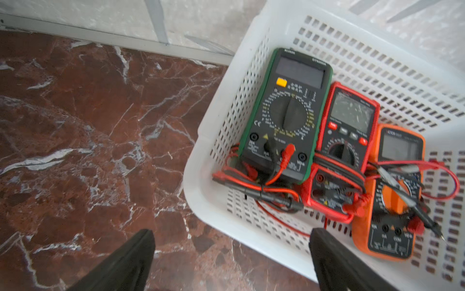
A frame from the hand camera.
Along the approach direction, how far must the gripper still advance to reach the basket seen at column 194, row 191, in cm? About 5.0 cm.
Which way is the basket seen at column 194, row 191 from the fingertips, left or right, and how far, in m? Left 0.033 m.
